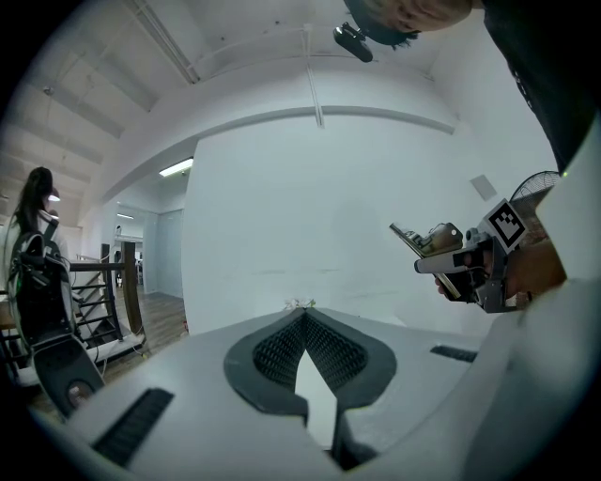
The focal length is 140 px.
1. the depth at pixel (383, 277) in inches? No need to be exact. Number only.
28
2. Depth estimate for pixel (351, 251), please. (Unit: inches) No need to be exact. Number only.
29
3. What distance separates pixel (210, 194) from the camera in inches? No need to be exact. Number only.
34
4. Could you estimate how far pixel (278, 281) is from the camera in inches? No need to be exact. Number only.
30
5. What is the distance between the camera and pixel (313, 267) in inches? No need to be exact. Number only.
30
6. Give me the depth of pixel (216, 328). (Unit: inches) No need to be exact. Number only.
30
